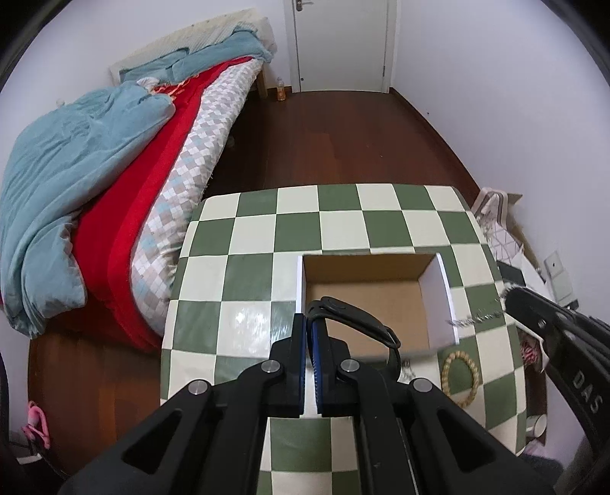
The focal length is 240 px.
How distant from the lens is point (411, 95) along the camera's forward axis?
1412 millimetres

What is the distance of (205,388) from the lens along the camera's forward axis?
6.0 cm

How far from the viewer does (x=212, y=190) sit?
1.11 meters

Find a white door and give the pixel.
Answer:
(339,45)

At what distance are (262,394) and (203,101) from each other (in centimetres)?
99.0

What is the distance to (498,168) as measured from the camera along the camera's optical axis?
0.75 metres

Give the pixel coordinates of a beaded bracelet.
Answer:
(459, 377)

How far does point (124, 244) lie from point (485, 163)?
140.3cm

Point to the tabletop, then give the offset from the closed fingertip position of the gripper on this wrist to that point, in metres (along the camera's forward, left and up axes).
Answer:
(248, 266), offset (0.221, 0.090, 0.022)

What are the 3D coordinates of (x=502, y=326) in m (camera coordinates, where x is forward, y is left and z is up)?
(0.270, -0.320, -0.111)

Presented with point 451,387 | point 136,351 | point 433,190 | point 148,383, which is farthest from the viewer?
point 136,351

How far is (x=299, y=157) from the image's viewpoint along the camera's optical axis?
1.21m

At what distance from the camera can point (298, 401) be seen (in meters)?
0.06

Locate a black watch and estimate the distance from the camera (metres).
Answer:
[355,324], 0.124 metres

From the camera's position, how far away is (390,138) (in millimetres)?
1300

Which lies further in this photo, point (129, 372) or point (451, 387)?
point (129, 372)

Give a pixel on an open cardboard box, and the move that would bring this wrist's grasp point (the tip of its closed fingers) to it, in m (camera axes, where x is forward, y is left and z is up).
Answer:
(366, 294), offset (0.189, -0.083, -0.015)

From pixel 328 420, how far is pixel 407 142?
1.55 metres

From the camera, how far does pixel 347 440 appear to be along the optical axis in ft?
0.72

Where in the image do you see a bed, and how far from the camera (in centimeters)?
(117, 185), 42.1 centimeters

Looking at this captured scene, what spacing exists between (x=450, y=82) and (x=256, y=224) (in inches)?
57.22

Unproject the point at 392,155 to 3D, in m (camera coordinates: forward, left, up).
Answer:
(1.204, -0.496, 0.602)

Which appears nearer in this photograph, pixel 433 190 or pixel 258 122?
pixel 433 190
